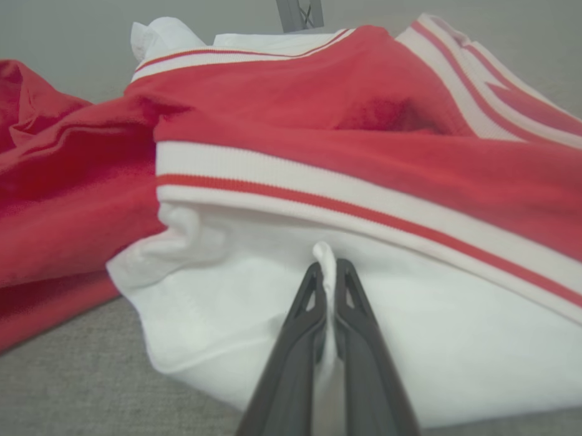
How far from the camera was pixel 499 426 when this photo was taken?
6.9 centimetres

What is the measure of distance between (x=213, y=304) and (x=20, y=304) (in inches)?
2.83

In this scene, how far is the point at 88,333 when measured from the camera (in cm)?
11.0

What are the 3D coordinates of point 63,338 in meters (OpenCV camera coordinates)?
(-0.077, 0.041, 0.111)

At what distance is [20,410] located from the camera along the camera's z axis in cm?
10.2

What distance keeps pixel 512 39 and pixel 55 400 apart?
12.30 inches

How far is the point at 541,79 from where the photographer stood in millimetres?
161

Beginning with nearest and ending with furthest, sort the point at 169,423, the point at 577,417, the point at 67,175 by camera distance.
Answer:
the point at 577,417
the point at 169,423
the point at 67,175

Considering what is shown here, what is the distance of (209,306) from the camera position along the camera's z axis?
96mm

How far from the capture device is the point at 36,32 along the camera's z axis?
0.553m

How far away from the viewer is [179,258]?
3.86 inches

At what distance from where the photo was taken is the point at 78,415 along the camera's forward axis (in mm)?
96

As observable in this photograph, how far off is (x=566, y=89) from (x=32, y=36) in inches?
30.04

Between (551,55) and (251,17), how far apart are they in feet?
1.563

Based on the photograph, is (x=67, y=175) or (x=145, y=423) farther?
(x=67, y=175)

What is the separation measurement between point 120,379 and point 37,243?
0.157ft

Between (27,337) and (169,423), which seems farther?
(27,337)

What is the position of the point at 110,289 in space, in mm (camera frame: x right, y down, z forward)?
(-63, 25, 114)

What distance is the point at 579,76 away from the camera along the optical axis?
0.517 feet

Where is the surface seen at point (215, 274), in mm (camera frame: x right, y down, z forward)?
(-23, 18, 100)

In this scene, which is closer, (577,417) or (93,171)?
(577,417)

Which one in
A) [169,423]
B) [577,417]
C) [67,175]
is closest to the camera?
[577,417]

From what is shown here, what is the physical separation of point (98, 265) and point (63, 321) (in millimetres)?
31
